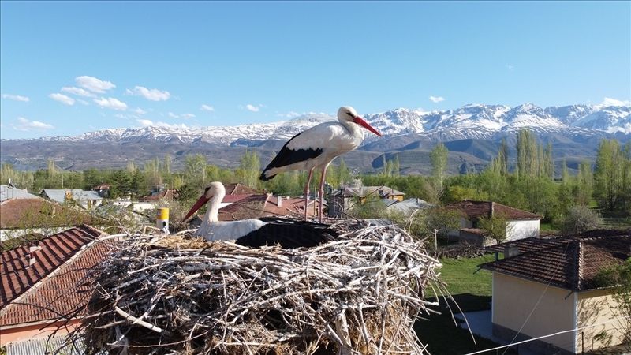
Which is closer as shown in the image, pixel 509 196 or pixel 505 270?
pixel 505 270

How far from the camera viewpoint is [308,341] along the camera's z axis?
11.2 ft

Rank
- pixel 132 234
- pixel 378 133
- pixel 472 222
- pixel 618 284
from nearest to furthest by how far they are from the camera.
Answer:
pixel 132 234 < pixel 378 133 < pixel 618 284 < pixel 472 222

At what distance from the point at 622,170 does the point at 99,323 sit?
6041cm

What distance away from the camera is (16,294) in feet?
37.5

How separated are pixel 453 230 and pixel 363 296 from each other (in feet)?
127

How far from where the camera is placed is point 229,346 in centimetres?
315

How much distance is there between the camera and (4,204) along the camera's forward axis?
29828 millimetres

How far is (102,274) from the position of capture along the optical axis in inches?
146

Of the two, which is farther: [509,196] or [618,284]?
[509,196]

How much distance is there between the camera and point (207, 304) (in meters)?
3.26

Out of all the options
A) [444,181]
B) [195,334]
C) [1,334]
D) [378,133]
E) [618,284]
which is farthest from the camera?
[444,181]

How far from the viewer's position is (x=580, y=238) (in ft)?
59.4

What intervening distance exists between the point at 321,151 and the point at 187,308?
2.89 m

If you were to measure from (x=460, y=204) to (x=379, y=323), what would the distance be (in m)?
43.5

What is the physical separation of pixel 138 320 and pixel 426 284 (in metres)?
2.48

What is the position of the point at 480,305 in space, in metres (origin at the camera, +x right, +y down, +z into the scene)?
(7.70, 5.97, 21.91)

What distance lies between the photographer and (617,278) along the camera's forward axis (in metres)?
14.3

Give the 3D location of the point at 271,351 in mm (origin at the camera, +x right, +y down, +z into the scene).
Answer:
(-313, 1245, 3363)

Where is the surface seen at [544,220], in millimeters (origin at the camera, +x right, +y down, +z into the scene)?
(24939, 4679, 51156)

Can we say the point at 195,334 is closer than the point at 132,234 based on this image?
Yes

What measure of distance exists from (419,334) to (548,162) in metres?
63.3

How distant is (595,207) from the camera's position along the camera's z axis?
179 ft
